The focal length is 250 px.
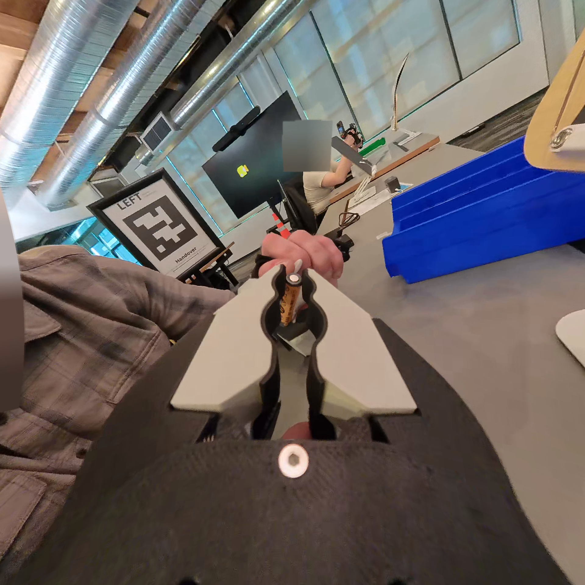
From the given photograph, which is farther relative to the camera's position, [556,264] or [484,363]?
[556,264]

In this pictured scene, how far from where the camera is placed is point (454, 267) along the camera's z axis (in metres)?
0.379

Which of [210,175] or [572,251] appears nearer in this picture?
[572,251]

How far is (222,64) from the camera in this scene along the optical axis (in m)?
3.667

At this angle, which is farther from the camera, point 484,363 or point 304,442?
point 484,363

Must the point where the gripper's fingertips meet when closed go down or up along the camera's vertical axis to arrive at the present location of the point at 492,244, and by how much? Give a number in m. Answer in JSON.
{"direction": "up", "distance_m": 0.051}

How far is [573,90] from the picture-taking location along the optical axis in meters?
0.177

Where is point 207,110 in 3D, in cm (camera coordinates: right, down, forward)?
(-159.9, -342.6, 462.6)

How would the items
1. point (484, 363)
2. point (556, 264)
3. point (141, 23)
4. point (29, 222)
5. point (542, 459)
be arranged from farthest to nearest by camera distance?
point (29, 222)
point (141, 23)
point (556, 264)
point (484, 363)
point (542, 459)

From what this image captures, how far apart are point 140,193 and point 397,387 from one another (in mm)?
891

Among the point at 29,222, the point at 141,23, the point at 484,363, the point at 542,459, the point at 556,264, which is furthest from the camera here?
the point at 29,222

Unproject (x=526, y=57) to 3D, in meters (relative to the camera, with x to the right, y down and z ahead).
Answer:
(3.218, -3.243, 3.382)

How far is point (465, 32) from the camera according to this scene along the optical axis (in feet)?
11.360

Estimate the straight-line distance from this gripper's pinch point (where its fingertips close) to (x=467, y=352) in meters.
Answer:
0.239

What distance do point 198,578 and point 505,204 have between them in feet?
1.357

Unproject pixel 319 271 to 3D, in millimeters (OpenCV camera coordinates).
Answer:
(26, -20, 235)

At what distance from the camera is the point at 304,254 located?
22.4 centimetres

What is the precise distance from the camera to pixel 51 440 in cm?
26.4

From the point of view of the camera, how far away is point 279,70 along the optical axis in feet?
13.571

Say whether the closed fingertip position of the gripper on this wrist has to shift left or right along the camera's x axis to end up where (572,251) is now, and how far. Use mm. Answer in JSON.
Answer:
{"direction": "right", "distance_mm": 341}

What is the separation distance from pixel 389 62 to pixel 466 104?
136.3 cm

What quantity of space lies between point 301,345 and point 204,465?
0.202 metres

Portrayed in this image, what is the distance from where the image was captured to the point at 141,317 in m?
0.387

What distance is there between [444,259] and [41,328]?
54.8cm

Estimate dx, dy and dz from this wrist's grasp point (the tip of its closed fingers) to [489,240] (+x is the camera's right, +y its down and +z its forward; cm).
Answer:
(27.1, -5.7, 18.6)

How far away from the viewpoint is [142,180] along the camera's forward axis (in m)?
0.742

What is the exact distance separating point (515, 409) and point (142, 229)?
2.909ft
